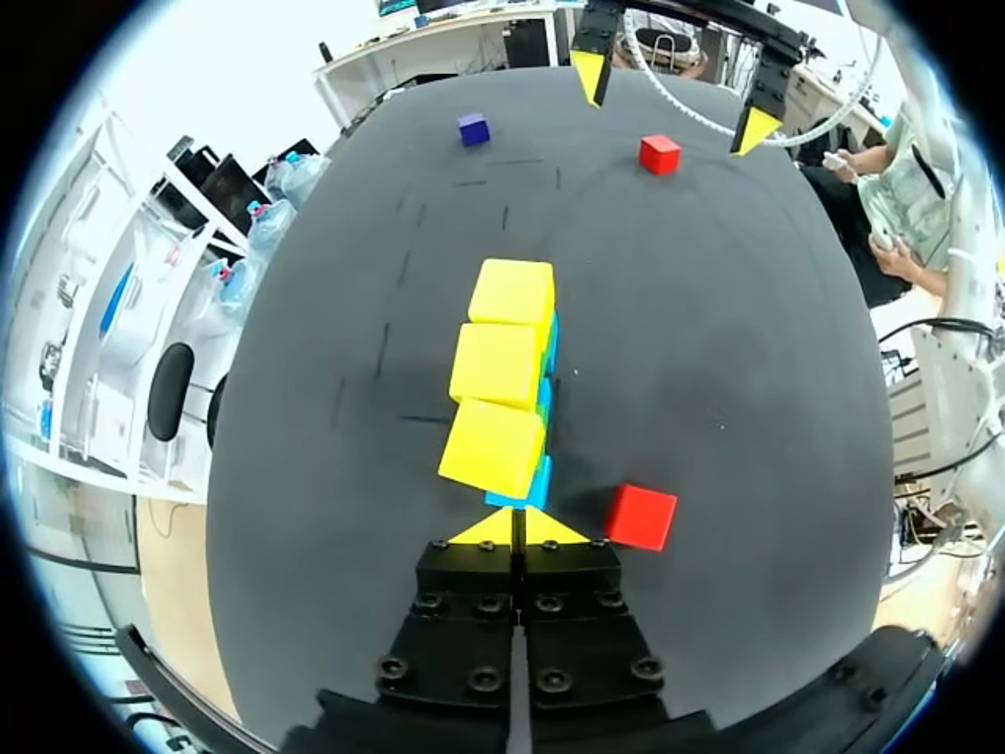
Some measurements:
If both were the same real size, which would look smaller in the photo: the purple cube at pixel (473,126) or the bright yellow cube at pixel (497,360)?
the purple cube
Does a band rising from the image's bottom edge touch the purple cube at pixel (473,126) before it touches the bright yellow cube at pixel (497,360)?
no
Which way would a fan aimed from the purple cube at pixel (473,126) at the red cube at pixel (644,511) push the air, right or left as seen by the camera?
right
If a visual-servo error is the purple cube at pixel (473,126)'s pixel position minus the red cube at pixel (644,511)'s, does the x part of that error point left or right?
left
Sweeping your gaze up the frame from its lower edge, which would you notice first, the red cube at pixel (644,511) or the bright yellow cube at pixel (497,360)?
the red cube
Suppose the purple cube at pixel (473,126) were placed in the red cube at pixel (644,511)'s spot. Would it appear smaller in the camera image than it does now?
no
